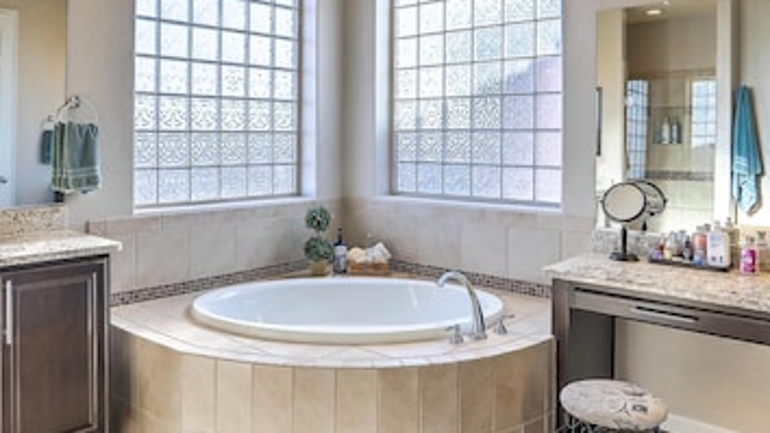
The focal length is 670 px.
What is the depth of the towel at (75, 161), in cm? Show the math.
Endpoints: (75, 121), (75, 193)
Physical size ≈ 33.9 cm
Size in the image = 193 - 121 = 72 px
Distance from the camera = focal length * physical size / size in the image = 670 * 33.9 / 72 = 315.5 cm
